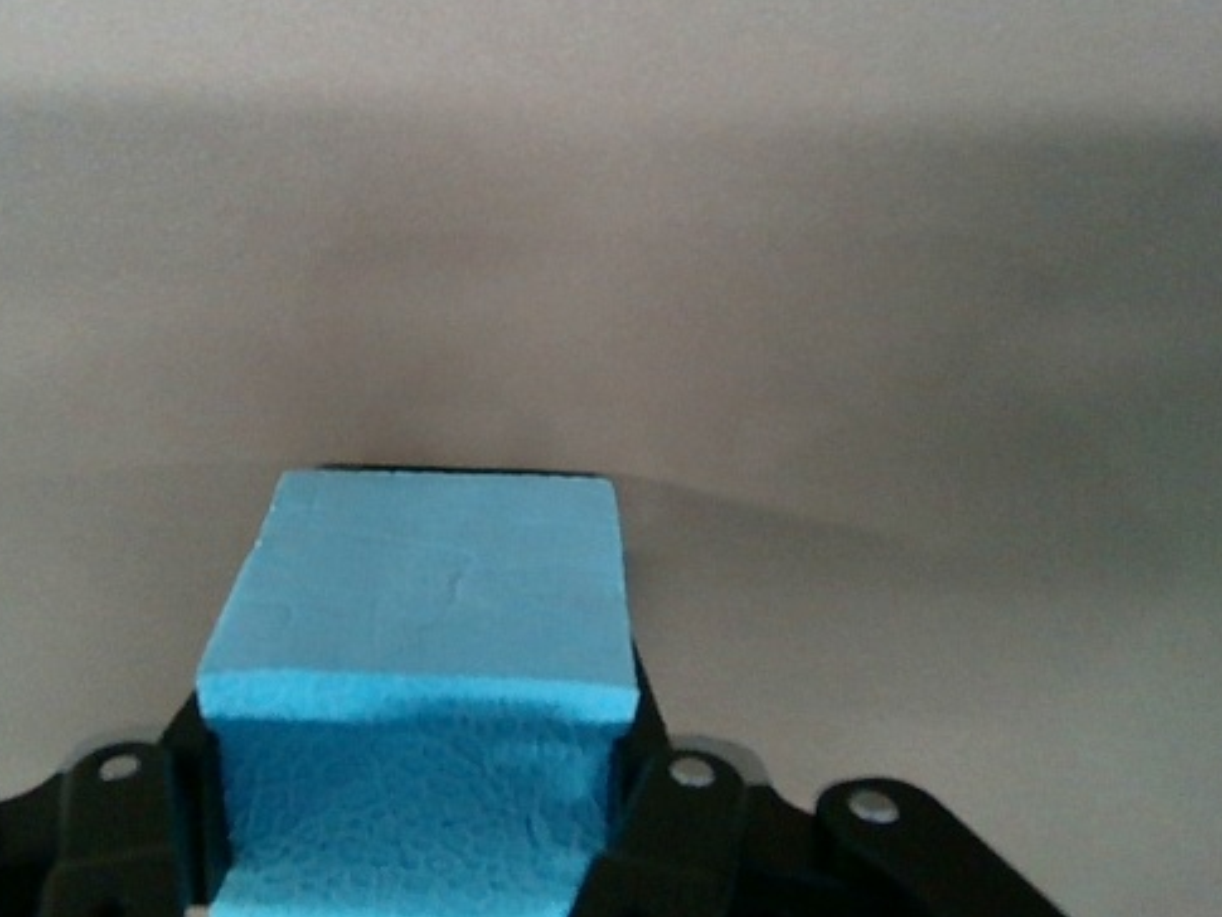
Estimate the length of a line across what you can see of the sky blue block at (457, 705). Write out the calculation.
Real size: about 5.6 cm
Endpoints: (202, 705), (636, 705)
Size in pixels = 636 - 202 = 434 px
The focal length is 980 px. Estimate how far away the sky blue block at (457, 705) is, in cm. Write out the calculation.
Distance from the camera = focal length * real size / size in pixels = 980 * 5.6 / 434 = 12.6 cm
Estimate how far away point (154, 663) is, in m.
0.20
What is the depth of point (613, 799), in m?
0.13
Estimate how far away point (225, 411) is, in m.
0.18
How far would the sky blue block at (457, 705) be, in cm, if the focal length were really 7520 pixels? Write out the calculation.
Distance from the camera = focal length * real size / size in pixels = 7520 * 5.6 / 434 = 97.0 cm
